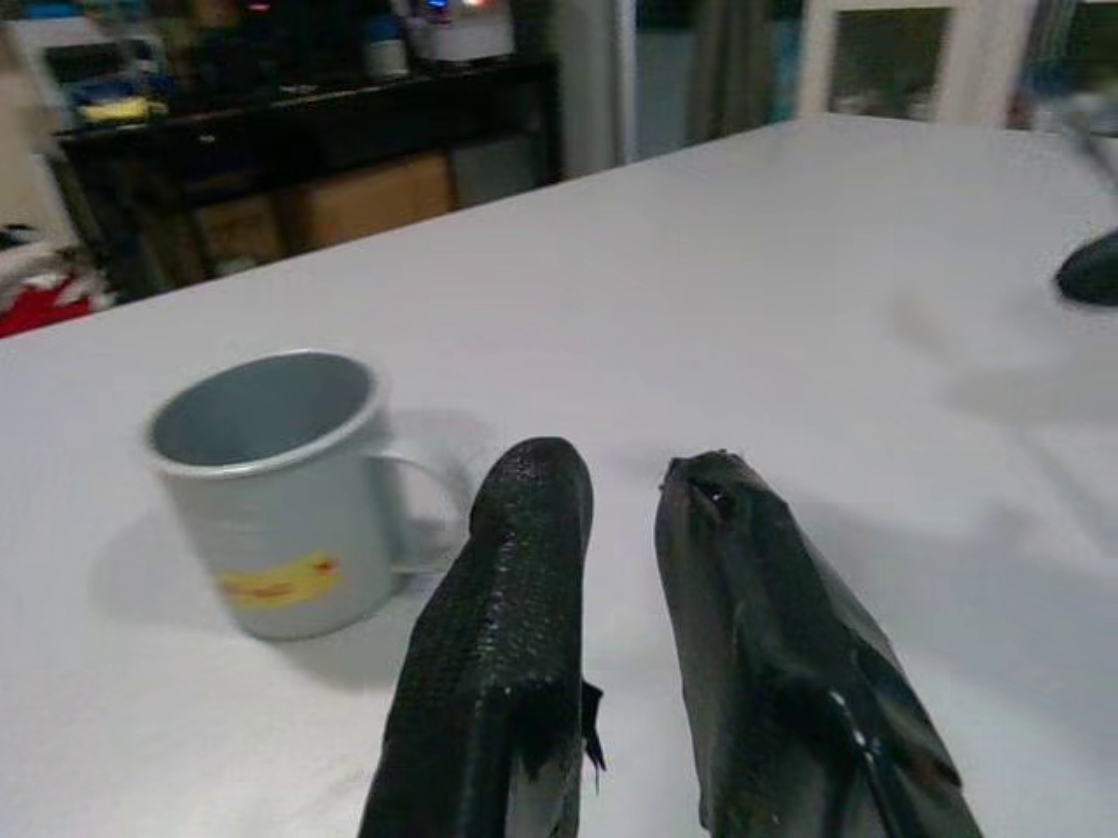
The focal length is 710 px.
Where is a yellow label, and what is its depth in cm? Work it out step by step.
Location: (276, 583)
Edge pixels: (225, 597), (339, 571)
Apparent size = √((339 − 225)² + (597 − 571)²) = 117 px
Real size ≈ 4.1 cm
Depth = focal length × real size / apparent size = 710 × 4.1 / 117 = 24.9 cm
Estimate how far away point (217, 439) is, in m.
0.270
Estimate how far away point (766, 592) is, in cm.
6.6
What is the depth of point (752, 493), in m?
0.080
